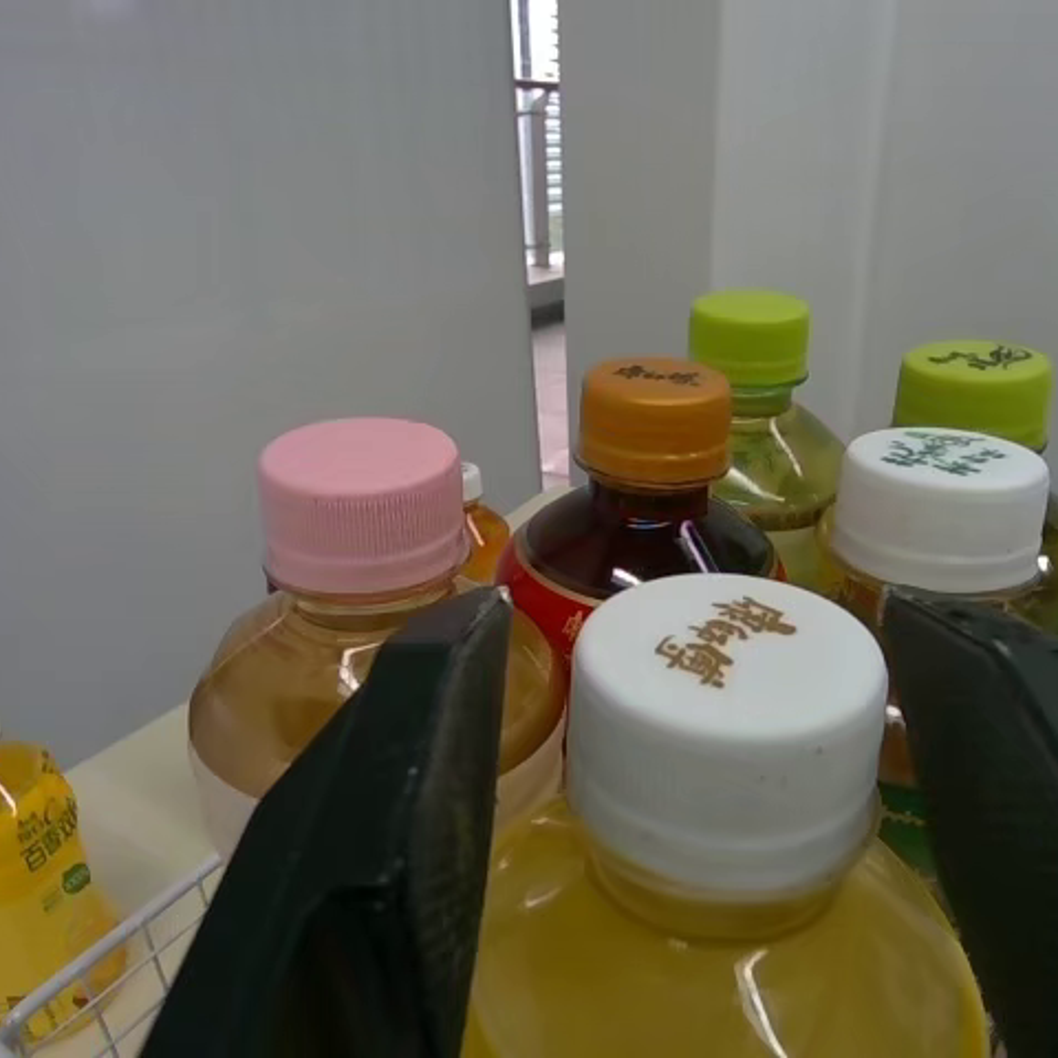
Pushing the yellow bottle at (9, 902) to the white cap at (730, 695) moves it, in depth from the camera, closer
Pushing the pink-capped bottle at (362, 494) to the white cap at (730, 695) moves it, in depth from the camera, closer
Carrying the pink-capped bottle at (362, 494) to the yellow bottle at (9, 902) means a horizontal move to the left in the frame.
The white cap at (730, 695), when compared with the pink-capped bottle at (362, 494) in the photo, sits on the right.
